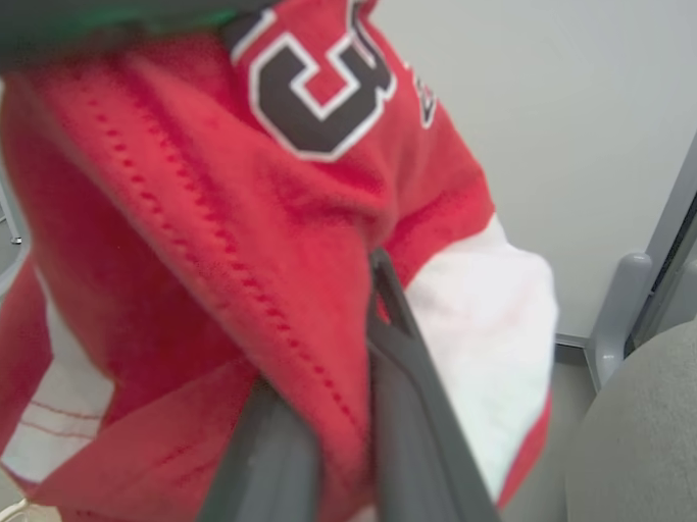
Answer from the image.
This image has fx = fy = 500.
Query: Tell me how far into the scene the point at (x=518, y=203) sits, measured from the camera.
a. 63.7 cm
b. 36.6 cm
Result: a. 63.7 cm
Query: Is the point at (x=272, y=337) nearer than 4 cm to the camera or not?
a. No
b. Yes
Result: a. No
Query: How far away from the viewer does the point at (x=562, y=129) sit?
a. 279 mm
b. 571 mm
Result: b. 571 mm
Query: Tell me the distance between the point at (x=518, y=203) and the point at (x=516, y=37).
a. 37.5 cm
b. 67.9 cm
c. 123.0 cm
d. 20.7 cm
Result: d. 20.7 cm
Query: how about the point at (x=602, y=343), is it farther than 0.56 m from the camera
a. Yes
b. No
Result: a. Yes
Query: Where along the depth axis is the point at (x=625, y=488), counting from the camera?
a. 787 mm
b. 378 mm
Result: b. 378 mm
